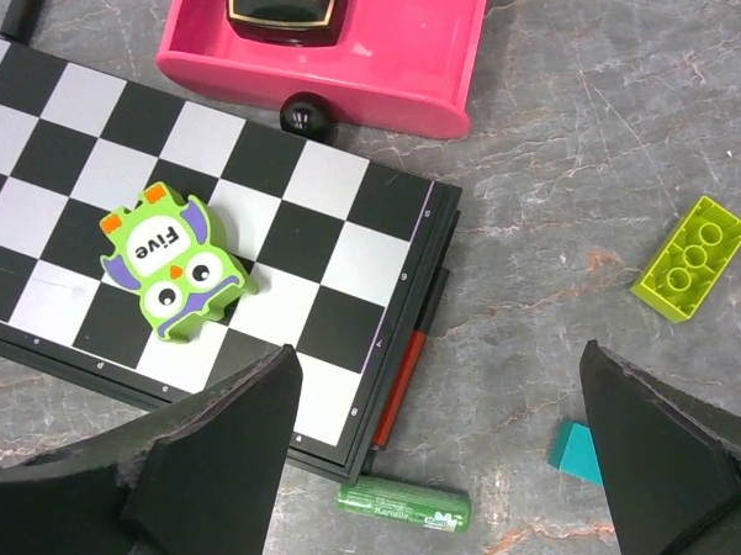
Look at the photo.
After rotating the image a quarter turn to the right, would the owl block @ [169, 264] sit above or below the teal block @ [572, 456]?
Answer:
Above.
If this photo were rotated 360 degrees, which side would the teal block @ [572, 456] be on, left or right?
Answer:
Right.
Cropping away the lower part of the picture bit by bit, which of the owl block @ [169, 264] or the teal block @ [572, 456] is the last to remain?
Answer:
The owl block.
